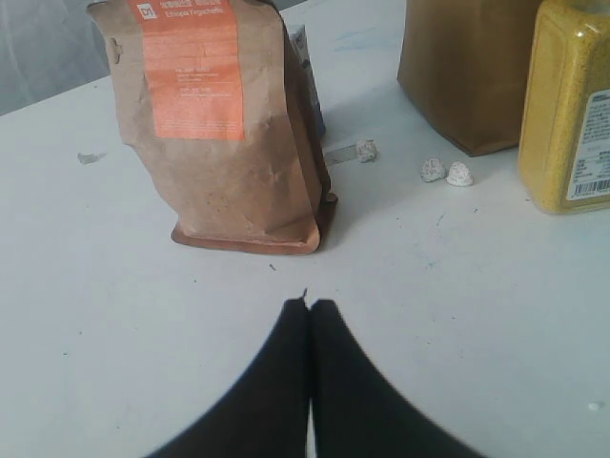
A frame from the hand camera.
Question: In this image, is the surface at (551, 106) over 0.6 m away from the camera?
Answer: no

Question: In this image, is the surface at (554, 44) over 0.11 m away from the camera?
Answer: yes

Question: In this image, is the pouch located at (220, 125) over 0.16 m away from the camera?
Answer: yes

